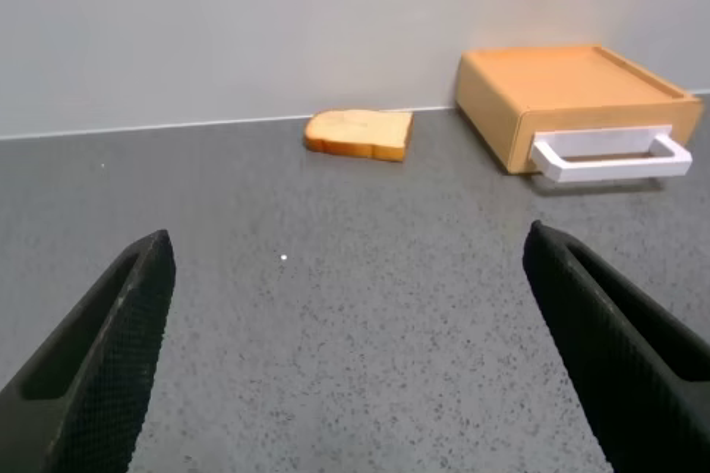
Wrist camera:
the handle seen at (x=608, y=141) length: 0.15 m.
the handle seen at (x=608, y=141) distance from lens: 0.51 m.
